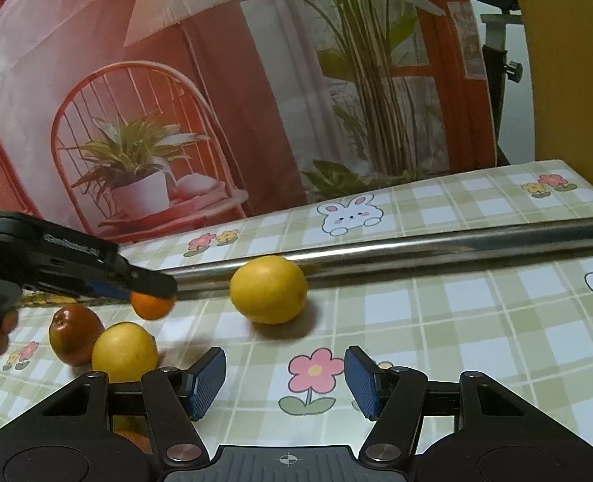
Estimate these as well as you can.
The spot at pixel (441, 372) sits 18.9 cm from the camera.
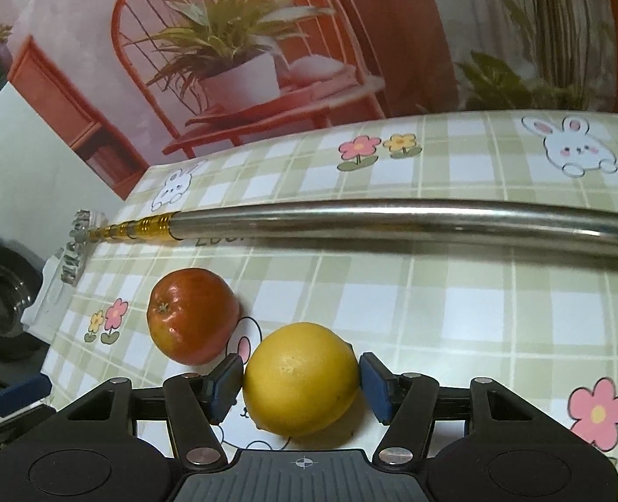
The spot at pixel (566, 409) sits 11.1 cm from the camera.
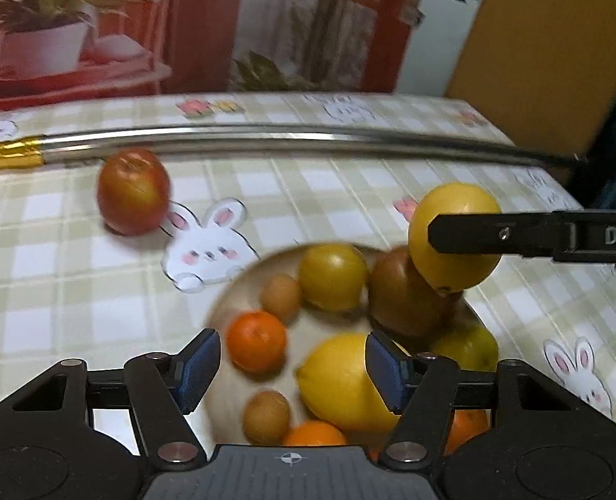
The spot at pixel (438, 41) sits 109.0 cm from the camera.
